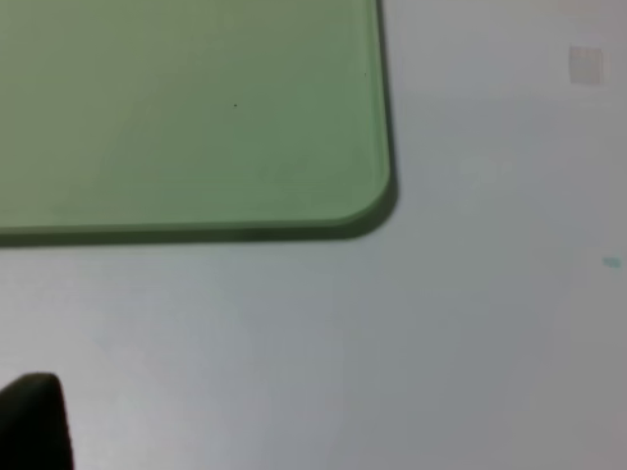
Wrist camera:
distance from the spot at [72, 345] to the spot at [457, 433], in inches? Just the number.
7.2
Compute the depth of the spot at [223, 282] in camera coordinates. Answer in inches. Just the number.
15.3
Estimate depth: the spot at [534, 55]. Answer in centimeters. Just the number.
46.3
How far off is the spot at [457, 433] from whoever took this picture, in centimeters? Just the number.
34.8
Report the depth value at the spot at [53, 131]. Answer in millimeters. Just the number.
434
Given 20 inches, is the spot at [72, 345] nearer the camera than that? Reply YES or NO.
YES.
